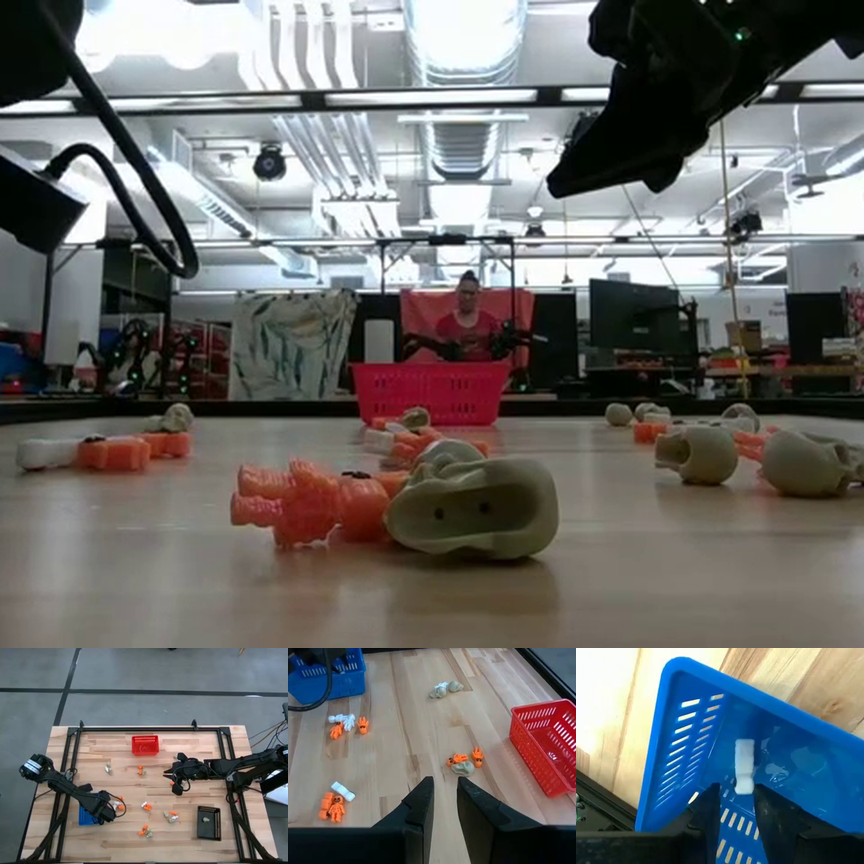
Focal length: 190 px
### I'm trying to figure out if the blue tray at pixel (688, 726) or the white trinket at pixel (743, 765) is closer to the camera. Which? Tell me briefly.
Going with the blue tray.

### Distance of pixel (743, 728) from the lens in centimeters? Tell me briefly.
Maybe 12.8 cm.

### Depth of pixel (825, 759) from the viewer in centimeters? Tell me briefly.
Maybe 12.0 cm.

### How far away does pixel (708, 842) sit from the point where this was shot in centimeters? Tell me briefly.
Pixel (708, 842) sits about 6.3 cm away.

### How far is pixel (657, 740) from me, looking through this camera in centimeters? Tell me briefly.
Looks like 8.4 cm.

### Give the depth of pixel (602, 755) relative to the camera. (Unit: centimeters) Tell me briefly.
19.0 cm or so.

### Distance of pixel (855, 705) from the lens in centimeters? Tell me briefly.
I'd estimate 10.4 cm.

